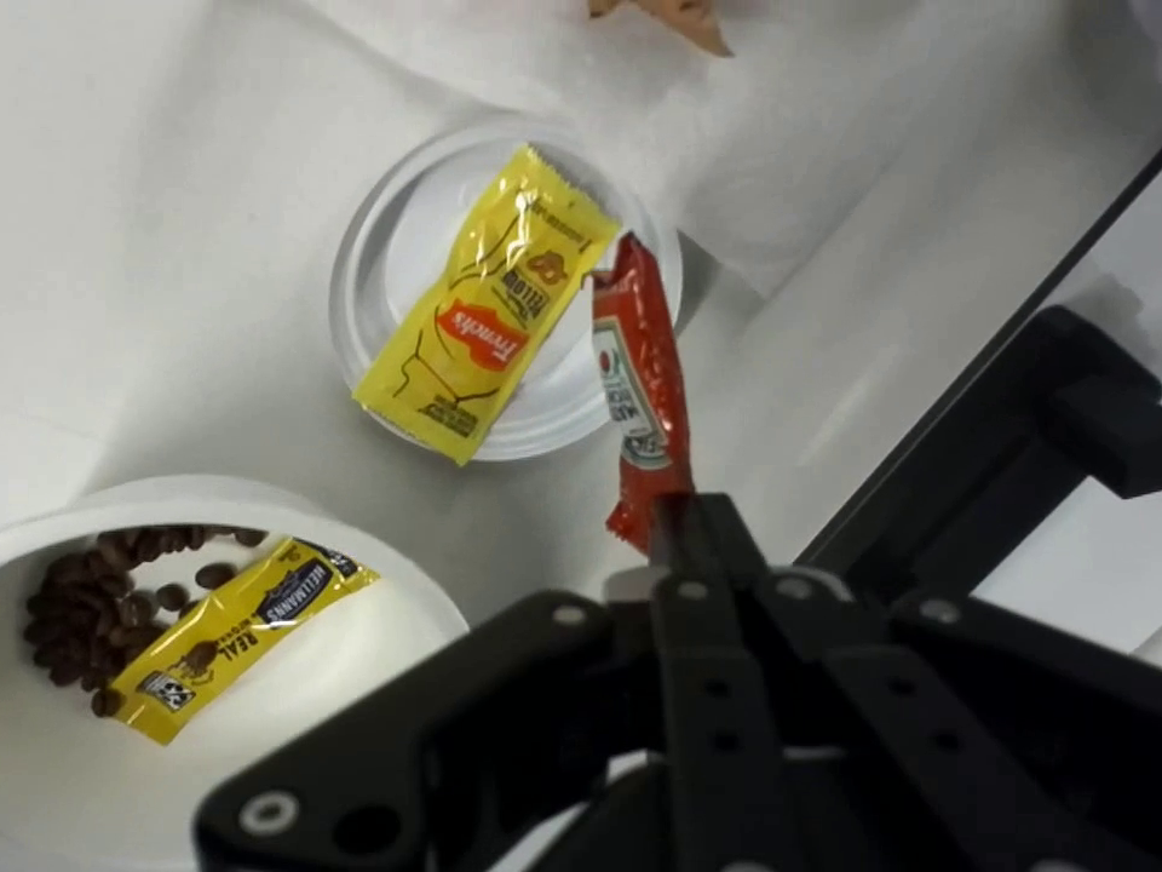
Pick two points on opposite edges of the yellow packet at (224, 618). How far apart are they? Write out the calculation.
Real size ≈ 2.4 cm
Opposite edges: (206, 595), (257, 660)
Apparent size = sqrt((257 - 206)^2 + (660 - 595)^2) = 83 px
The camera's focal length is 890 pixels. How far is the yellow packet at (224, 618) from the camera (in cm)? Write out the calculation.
Distance = focal length * real size / apparent size = 890 * 2.4 / 83 = 25.7 cm
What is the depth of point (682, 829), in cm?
7.6
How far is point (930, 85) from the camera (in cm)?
23.9
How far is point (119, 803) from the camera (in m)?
0.259
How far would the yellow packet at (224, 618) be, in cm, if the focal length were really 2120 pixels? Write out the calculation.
Distance = focal length * real size / apparent size = 2120 * 2.4 / 83 = 61.3 cm
